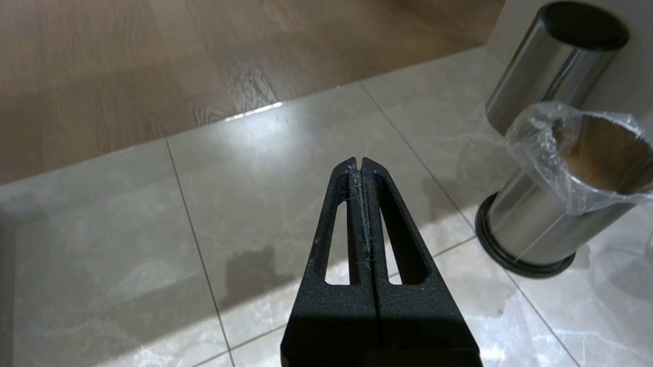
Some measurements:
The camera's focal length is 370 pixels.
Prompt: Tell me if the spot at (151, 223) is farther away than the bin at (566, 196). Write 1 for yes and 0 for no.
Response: 1

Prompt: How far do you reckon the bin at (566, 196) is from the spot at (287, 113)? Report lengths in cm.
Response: 76.6 cm

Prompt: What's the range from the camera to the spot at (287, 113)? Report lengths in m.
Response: 1.125 m

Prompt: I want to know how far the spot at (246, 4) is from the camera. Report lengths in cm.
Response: 150.3 cm

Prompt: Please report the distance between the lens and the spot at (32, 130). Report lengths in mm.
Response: 1045 mm

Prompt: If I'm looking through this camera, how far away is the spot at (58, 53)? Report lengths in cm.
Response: 126.5 cm

